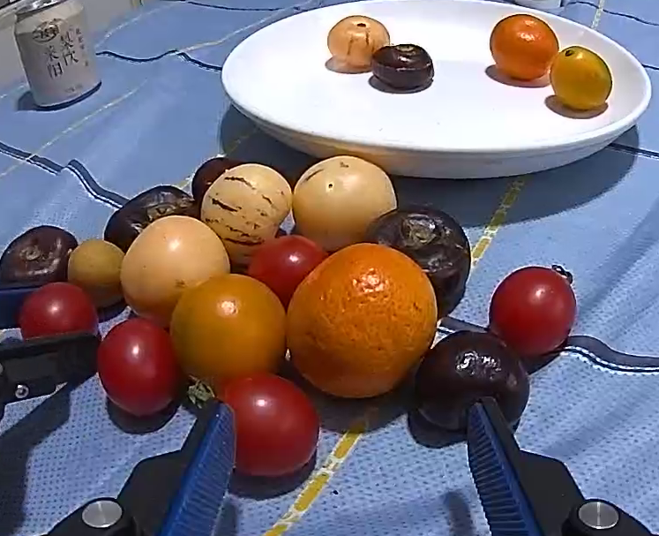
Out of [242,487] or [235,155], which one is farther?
[235,155]

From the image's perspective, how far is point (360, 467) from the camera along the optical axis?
148 mm

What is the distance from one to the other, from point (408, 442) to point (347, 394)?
2.4cm

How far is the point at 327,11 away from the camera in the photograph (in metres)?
0.384

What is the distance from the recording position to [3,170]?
329mm

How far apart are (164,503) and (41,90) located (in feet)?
1.397

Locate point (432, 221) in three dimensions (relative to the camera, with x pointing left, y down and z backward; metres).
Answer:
(-0.039, -0.018, -0.202)

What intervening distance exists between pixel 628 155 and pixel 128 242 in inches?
10.18

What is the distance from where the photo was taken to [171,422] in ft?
0.546

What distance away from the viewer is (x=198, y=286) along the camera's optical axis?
0.555 ft

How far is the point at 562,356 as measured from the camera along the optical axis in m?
0.168

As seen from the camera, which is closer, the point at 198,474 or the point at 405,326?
the point at 198,474

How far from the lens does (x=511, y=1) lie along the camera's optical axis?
0.522m

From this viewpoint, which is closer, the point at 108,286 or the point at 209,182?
the point at 108,286

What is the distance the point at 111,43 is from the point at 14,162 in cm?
23.6

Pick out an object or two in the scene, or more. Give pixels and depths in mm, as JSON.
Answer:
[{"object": "dark chestnut-like fruit", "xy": [470, 378], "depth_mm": 143}, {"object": "smaller orange-yellow fruit", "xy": [229, 331], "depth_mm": 157}]

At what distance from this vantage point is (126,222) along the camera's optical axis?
223 mm

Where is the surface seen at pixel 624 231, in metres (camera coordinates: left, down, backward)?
(-0.130, -0.016, -0.215)
